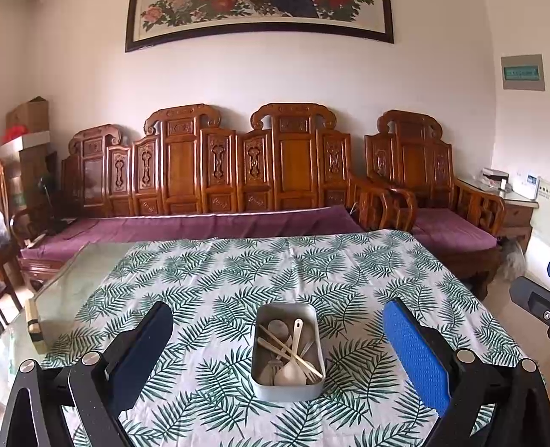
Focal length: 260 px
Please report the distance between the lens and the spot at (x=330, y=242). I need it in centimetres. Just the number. 92.3
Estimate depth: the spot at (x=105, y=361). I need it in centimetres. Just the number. 6.6
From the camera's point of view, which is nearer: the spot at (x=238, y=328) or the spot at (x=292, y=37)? spot at (x=238, y=328)
